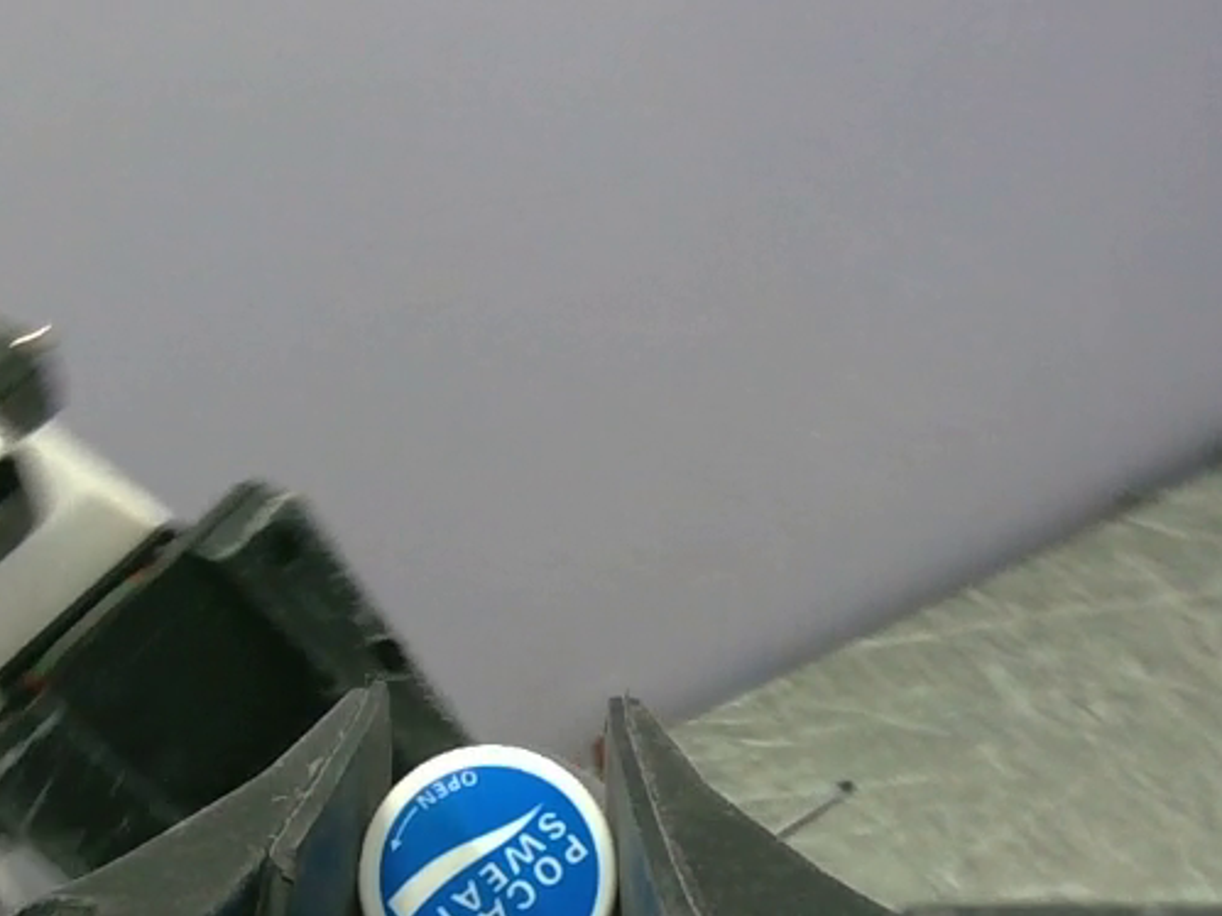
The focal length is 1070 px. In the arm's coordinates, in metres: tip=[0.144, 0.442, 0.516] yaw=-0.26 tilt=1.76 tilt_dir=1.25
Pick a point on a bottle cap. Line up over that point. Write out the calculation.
Bottle cap: at (488, 851)
Where the gripper would land: below the image
Offset right in the image ≈ 0.001 m
Offset up in the image ≈ -0.028 m, ignoring height (the point only appears above the landing spot because of the viewpoint)
Image right, in the arm's axes = (cos(yaw), sin(yaw)) = (cos(-0.26), sin(-0.26)) = (0.966, -0.257)
Image up, in the arm's axes = (-sin(yaw), cos(yaw)) = (0.257, 0.966)
Move = offset right * image right + offset up * image up = 0.001 * (0.966, -0.257) + (-0.028) * (0.257, 0.966) = (-0.006, -0.027) m
New position = tip + move = (0.144, 0.442) + (-0.006, -0.027) = (0.138, 0.415) m
Distance to move = sqrt((-0.006)^2 + (-0.027)^2) = 0.028 m
Lined up before the move (within 0.02 m)? 0.028 >= 0.02, so no
